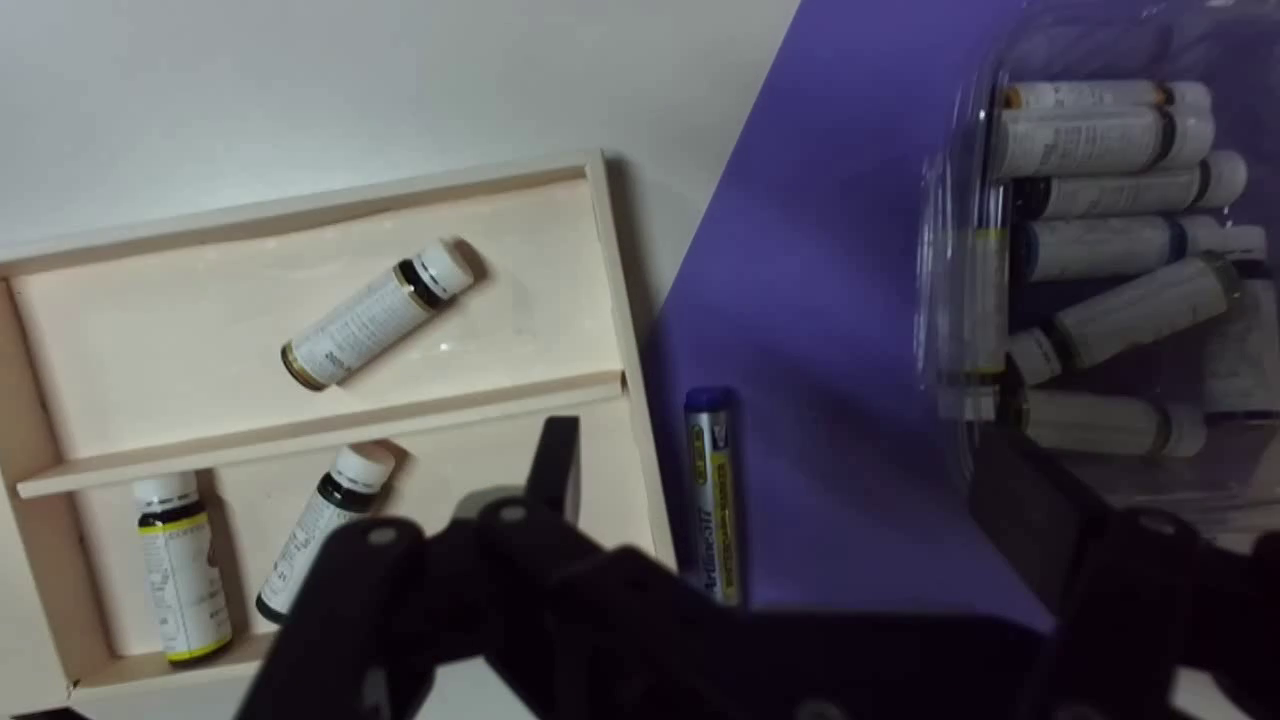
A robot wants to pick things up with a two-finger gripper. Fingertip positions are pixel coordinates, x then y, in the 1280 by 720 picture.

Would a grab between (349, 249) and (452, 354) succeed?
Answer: Yes

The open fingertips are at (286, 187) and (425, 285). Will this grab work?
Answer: No

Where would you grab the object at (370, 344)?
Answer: [[351, 267], [420, 359]]

